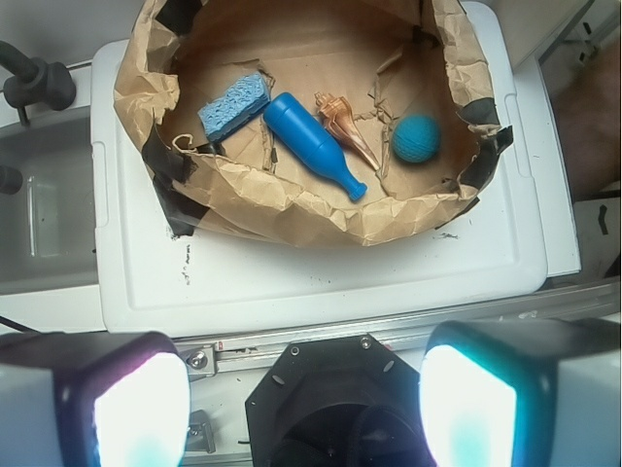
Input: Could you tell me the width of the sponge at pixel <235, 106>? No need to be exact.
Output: 31 millimeters
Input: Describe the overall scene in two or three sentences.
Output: An open brown paper bag with dark tape on its edges sits on a white plastic lid and holds a few small items, including a sponge, a shell and a textured ball. Two gripper fingers with brightly glowing tips reach in from the bottom of the view. A grey basin with a dark fitting above it is partly visible on the left.
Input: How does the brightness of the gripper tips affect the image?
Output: The glowing tips are so bright that they look washed out to white in places.
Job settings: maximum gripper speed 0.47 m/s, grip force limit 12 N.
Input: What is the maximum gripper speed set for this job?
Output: The maximum gripper speed is 0.47 m/s.
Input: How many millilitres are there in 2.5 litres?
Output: 2,500 millilitres
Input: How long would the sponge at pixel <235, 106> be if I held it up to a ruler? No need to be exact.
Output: 67 millimeters
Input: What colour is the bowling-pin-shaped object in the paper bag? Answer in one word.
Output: Blue
